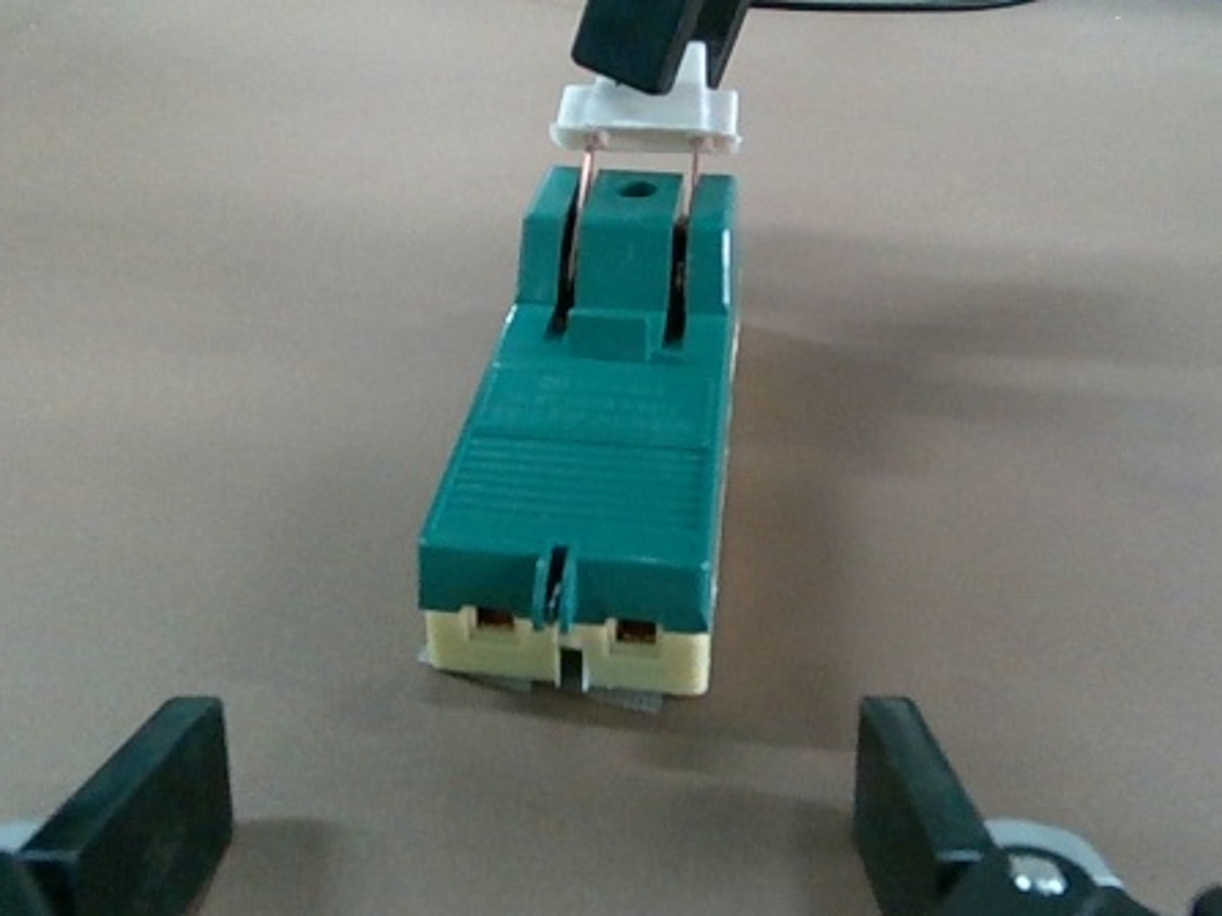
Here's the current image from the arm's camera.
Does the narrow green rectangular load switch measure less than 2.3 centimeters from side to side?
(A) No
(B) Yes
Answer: A
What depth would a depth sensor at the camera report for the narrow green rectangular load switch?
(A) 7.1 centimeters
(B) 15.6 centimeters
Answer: B
